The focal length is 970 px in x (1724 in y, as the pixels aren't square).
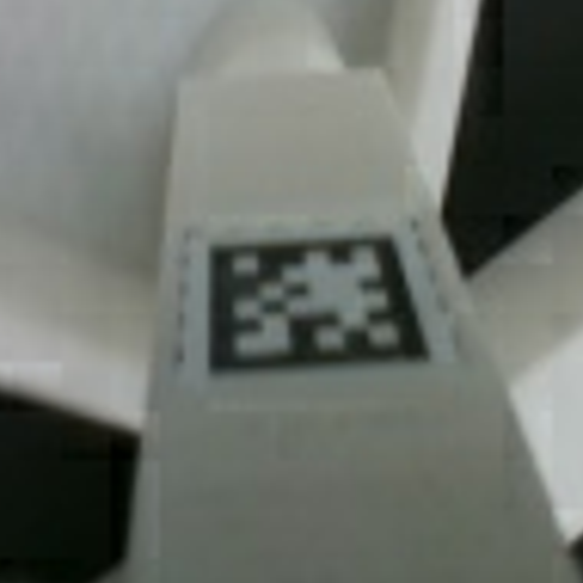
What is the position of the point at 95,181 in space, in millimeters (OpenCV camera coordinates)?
(-36, -11, 178)

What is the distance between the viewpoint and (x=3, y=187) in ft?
0.578

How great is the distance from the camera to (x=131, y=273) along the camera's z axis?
182mm

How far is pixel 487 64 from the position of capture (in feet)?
0.609

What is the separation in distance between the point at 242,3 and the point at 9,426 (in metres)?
0.065

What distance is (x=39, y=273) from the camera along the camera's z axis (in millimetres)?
176

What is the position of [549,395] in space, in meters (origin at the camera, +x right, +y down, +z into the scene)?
(0.044, 0.010, 0.167)

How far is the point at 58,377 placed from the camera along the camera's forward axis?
0.565ft

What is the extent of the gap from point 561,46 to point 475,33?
17 mm

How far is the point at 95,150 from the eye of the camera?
6.96 inches

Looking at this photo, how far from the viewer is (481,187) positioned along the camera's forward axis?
0.623 ft

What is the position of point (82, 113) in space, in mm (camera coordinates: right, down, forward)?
(-38, -18, 175)

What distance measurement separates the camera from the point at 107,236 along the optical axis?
18.0cm

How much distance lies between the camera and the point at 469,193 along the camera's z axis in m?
0.190
